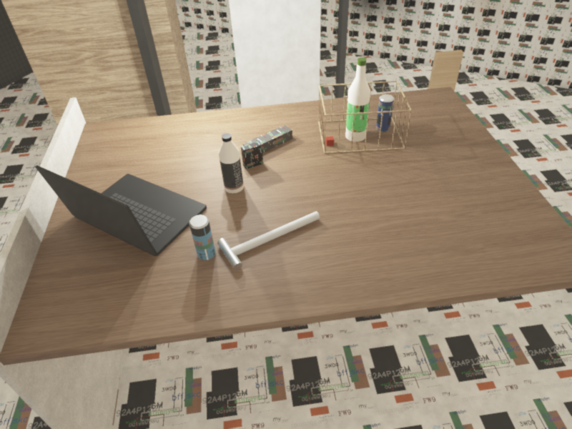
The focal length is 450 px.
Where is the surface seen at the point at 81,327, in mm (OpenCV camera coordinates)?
(-511, 284, 1119)

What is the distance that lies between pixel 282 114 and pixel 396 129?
1.521ft

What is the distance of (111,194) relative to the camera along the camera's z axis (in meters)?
1.475

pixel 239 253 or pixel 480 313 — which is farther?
pixel 480 313

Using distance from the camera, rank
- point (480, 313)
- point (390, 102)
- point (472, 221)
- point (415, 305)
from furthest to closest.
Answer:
point (480, 313) > point (390, 102) > point (472, 221) > point (415, 305)

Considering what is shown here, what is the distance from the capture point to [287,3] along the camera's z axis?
242.8cm

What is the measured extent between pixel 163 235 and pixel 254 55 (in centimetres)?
162.0

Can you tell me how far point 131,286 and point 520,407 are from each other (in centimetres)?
153.2

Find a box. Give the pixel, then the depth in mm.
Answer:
(273, 138), 1630 mm

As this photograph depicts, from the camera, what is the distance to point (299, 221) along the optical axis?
1332mm

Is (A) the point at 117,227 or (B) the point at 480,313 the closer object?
(A) the point at 117,227

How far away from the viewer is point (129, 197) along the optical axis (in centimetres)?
146.1

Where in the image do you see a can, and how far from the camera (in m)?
(384, 106), 1.629 m

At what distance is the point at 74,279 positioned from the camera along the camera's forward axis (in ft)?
4.043

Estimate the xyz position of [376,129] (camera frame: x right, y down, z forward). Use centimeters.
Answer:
(34.7, -32.8, 171.5)

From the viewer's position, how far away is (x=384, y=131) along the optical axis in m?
1.698

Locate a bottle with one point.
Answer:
(358, 104)

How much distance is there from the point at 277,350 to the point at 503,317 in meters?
1.040

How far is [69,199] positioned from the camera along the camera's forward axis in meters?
1.307

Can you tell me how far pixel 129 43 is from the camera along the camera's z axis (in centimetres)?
257.8
